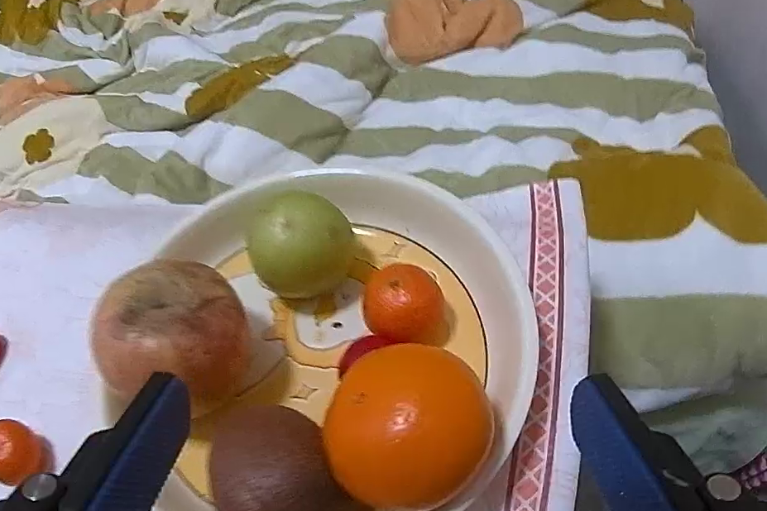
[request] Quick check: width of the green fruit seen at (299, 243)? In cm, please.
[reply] Approx. 5.0 cm.
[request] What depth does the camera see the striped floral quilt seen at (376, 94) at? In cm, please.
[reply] Approx. 69.2 cm.
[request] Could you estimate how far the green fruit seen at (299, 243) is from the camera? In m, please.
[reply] Approx. 0.225 m.
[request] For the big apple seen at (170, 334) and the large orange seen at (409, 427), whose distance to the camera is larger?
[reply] The big apple.
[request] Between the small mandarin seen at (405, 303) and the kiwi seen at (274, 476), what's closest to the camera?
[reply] The kiwi.
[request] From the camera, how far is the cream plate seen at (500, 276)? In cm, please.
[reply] Approx. 21.8 cm.
